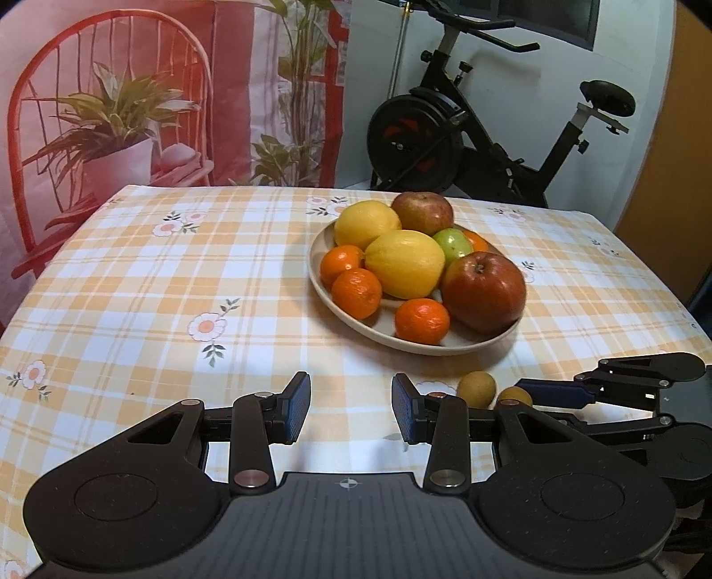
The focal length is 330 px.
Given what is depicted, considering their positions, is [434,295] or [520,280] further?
[434,295]

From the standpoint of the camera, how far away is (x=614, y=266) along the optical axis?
0.391 meters

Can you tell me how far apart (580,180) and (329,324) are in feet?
4.649

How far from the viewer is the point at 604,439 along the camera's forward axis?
120mm

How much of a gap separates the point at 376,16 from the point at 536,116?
0.850 metres

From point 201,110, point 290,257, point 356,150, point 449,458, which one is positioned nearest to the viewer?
point 449,458

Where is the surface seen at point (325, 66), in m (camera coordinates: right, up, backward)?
(-0.063, 0.659, -0.763)

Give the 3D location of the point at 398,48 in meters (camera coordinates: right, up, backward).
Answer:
(0.247, 1.261, -1.292)

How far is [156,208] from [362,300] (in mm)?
328

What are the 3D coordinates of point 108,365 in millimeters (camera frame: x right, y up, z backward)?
(-182, -48, -202)

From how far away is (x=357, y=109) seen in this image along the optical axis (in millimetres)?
1382

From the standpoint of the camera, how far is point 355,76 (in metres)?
1.254

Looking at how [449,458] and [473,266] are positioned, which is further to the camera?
[473,266]

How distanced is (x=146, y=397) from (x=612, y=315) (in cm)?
46.5

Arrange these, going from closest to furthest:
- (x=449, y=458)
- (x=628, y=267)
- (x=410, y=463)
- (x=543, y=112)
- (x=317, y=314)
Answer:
(x=449, y=458) → (x=410, y=463) → (x=317, y=314) → (x=628, y=267) → (x=543, y=112)

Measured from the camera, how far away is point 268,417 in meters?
0.100

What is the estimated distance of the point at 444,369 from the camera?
0.773 feet

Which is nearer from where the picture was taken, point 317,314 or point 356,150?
point 317,314

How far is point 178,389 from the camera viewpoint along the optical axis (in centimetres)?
19.9

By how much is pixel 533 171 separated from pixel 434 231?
3.332ft

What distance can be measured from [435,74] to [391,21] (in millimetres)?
482

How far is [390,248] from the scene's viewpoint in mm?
248

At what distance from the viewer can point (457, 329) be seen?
25.9 cm
